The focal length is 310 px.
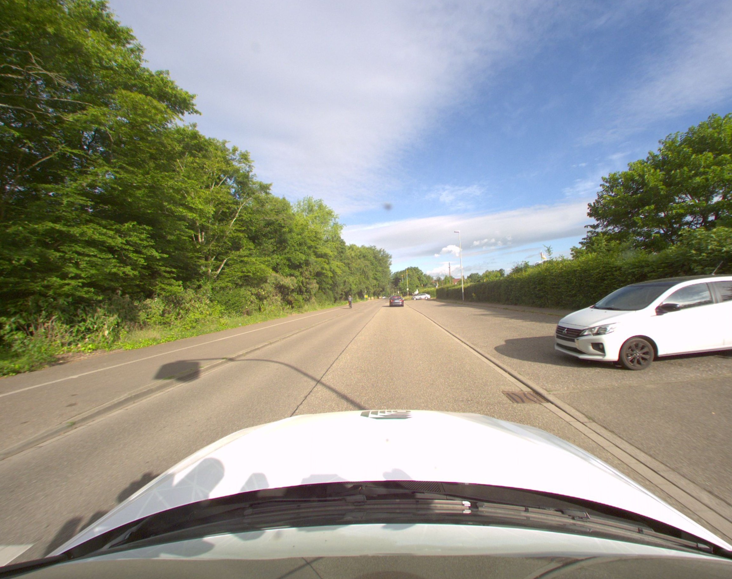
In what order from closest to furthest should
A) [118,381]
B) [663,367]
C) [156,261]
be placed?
[663,367]
[118,381]
[156,261]

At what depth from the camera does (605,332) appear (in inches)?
205

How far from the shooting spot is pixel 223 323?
1691 cm

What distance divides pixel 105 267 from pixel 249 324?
8939 mm

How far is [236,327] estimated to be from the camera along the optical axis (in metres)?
17.6

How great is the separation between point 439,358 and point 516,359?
1666mm

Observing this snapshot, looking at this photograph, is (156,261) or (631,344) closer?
(631,344)

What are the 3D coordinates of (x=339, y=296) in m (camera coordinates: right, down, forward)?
(-4.62, 1.23, 55.93)

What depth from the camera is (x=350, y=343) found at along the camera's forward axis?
9.68 metres

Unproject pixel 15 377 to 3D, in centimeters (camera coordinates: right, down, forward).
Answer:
(-737, 185, 686)

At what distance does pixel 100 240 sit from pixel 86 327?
3.22 metres

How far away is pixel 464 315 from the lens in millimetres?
18296

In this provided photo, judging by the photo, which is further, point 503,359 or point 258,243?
point 258,243

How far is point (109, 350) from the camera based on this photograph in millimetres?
10045

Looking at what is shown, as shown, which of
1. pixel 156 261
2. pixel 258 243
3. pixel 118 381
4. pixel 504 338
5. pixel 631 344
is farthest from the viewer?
pixel 258 243

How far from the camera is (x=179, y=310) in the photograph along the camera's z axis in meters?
16.2

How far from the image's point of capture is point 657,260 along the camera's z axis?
982cm

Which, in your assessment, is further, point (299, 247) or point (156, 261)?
point (299, 247)

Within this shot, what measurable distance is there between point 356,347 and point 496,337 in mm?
4530

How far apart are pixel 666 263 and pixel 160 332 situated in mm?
18292

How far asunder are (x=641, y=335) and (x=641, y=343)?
30 centimetres

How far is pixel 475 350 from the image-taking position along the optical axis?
8099 millimetres

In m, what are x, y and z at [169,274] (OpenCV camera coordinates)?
(-9.32, -0.69, 15.13)
